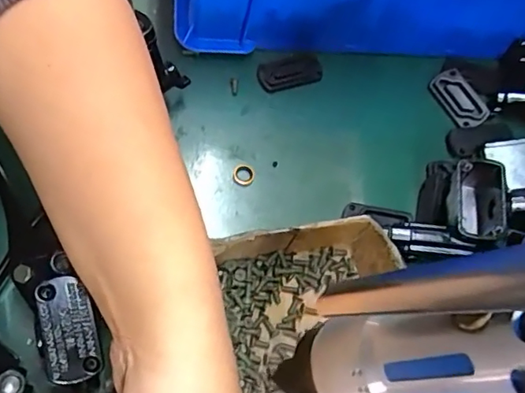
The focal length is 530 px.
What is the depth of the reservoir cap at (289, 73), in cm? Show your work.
Edge pixels: (256, 80), (321, 64)
Physical size ≈ 5.1 cm
Size in the image = √((321 − 256)² + (80 − 64)²) = 67 px
Depth = focal length × physical size / size in the image = 530 × 5.1 / 67 = 40.3 cm
